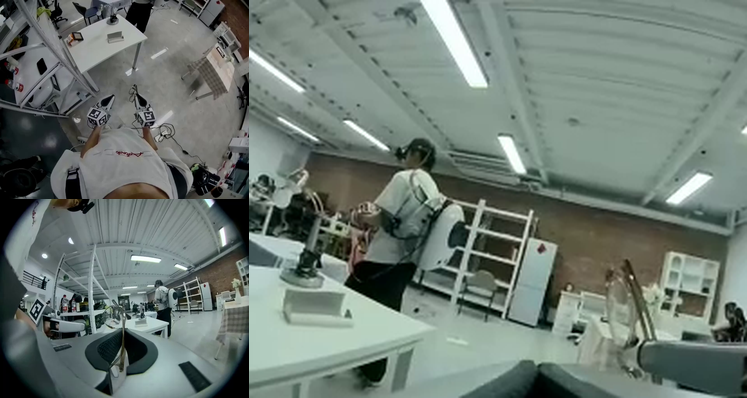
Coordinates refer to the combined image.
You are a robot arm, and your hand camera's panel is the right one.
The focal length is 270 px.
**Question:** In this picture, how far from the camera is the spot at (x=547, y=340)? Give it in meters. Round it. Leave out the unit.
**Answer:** 3.59

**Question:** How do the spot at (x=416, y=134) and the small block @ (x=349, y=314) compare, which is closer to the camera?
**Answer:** small block @ (x=349, y=314)

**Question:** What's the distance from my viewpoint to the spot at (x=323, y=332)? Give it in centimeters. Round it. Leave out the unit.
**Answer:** 53

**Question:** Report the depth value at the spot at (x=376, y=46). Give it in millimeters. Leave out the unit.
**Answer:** 2880

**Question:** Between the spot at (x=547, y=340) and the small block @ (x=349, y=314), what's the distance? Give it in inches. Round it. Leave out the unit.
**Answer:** 143

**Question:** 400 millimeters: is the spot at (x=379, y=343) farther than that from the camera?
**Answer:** yes

